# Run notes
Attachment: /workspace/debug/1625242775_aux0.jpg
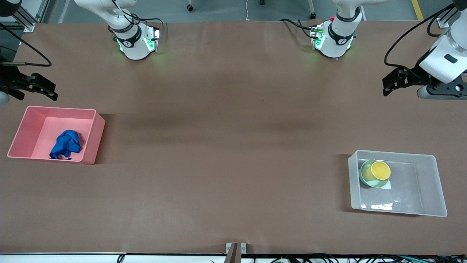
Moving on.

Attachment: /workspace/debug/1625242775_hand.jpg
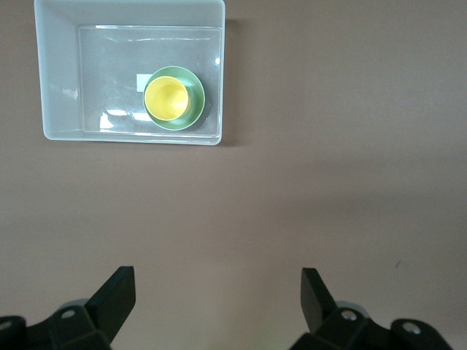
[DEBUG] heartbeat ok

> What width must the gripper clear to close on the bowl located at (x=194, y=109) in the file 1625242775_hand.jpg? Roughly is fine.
The bowl located at (x=194, y=109) in the file 1625242775_hand.jpg measures 11cm across.
